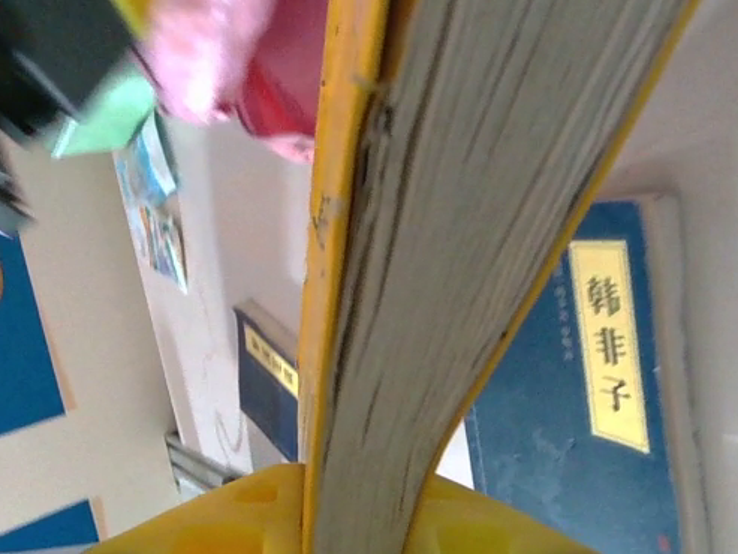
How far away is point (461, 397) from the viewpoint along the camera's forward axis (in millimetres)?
62

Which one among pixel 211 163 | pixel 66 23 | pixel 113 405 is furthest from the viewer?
pixel 113 405

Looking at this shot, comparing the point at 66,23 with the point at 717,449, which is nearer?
the point at 66,23

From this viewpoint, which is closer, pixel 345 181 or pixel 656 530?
pixel 345 181

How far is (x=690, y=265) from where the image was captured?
0.241m

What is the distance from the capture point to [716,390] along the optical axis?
9.61 inches

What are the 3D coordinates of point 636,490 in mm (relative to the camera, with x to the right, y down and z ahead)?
(118, 94, 263)

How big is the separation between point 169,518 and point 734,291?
0.231 metres

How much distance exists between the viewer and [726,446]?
24.6 centimetres

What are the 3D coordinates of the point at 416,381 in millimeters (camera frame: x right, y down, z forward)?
(5, 10, 59)

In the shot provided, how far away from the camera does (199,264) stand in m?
0.626

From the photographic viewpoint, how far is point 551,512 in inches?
12.28

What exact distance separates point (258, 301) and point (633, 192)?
1.183ft

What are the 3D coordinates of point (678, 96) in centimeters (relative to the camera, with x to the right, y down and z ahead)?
(11.8, -6.9, 23.1)

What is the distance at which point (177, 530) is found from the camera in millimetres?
68

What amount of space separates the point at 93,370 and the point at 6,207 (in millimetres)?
706

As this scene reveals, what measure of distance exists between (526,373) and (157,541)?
0.857 ft

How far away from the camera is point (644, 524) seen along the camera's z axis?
26.5 centimetres

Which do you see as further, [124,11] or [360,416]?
[124,11]

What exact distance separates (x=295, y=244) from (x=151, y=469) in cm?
56.4

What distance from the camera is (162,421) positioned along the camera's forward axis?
0.864 meters

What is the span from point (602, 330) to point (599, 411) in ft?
0.131

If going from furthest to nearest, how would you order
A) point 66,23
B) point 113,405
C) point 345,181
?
point 113,405 > point 66,23 > point 345,181
